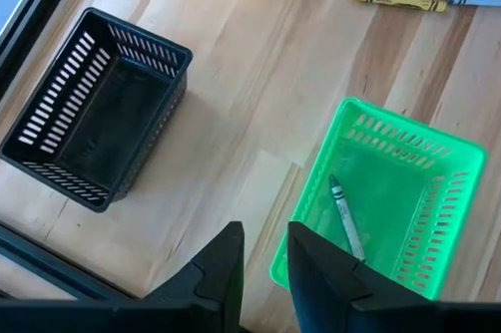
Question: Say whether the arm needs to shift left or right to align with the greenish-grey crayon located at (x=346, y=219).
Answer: right

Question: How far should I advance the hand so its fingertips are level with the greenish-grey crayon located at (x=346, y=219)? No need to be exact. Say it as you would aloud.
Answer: one hundred fifty-seven millimetres

